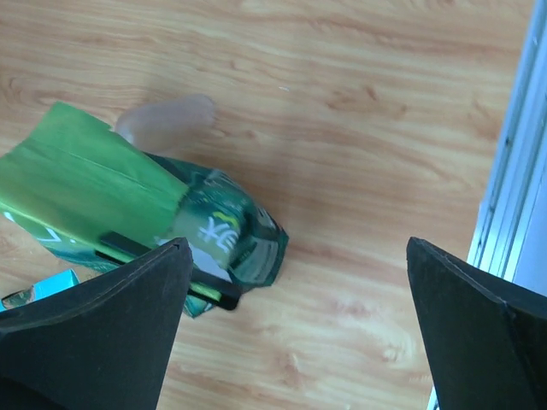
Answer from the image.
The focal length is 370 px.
Camera-to-pixel (436, 383) range, in inches? Reply in plain English.
Looking through the camera, pixel (436, 383) is about 4.6 in away.
What's the straight distance from pixel (436, 383) over to pixel (446, 147), in inches? Reply in plain English.
The 3D distance between pixel (436, 383) and pixel (446, 147) comes to 12.4 in.
Work out how far pixel (66, 243) is from the camera's viewpoint. Report lengths in inches. Reply in plain English.
Pixel (66, 243) appears at a camera distance of 10.1 in.
